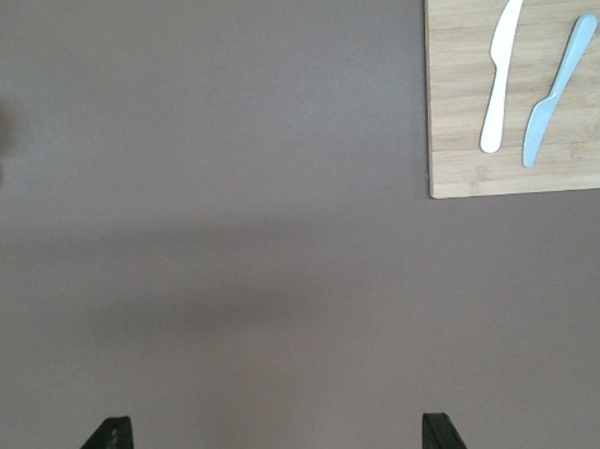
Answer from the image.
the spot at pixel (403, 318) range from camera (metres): 0.61
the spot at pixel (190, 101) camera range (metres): 0.58
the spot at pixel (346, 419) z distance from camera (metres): 0.63
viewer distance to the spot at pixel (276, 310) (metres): 0.61
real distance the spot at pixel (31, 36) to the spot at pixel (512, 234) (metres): 0.61
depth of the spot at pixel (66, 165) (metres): 0.59
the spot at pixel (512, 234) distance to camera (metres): 0.59
